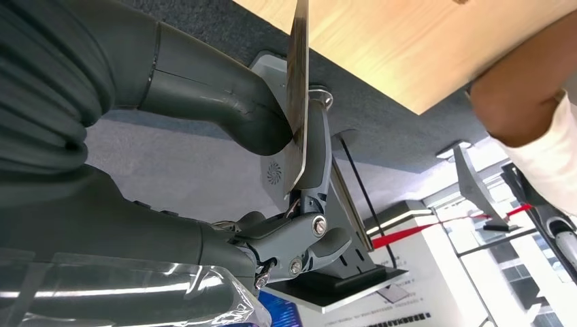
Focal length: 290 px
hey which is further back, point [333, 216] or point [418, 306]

Point [418, 306].

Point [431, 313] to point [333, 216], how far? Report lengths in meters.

4.41 m.

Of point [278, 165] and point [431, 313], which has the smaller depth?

Point [278, 165].

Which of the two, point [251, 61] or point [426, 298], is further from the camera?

Point [426, 298].

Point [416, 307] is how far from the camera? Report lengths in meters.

4.56 m.

